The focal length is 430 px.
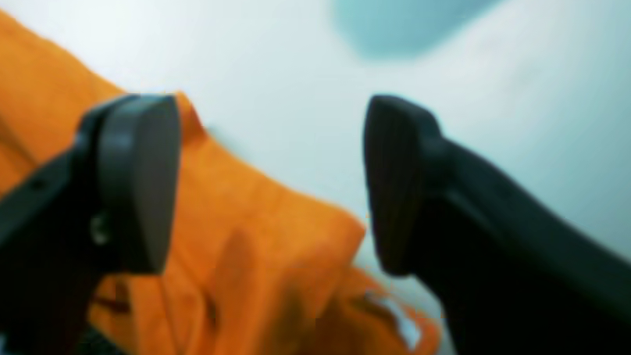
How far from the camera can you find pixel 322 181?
0.24 metres

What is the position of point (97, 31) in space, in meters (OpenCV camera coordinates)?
(-0.126, -0.084, 0.229)

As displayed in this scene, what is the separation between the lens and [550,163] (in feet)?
0.81

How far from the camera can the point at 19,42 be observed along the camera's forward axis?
218mm

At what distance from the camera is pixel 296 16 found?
0.783ft

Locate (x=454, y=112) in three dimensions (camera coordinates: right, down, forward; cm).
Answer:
(7.6, -3.6, 24.4)

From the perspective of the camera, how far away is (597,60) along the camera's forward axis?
9.88 inches

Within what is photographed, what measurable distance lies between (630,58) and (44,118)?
321 millimetres

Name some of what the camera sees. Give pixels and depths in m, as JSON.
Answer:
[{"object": "t-shirt", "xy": [249, 258], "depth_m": 0.202}]

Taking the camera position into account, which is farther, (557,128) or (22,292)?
(557,128)

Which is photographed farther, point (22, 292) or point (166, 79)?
point (166, 79)

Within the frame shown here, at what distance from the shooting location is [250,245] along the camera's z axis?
205mm

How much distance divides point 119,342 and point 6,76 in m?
0.15

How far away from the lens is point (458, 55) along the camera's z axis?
245 mm

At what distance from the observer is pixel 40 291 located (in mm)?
68

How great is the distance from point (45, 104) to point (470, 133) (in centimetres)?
23.1

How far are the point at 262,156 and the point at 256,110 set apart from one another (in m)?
0.03

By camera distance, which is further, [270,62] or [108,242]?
[270,62]
